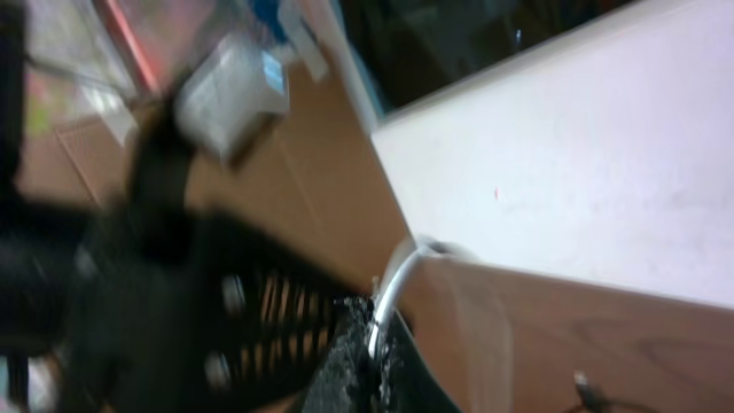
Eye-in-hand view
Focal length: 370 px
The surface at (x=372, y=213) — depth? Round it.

Approx. 0.97 m.

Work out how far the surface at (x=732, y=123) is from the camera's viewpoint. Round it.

Approx. 0.37 m.

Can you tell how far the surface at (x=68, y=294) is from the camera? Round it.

Approx. 0.12 m.

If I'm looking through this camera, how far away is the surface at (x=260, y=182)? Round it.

Approx. 0.85 m.

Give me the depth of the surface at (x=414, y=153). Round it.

Approx. 0.85 m.

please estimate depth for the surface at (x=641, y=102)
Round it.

Approx. 0.43 m.

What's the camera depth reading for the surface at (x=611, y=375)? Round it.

Approx. 0.42 m.

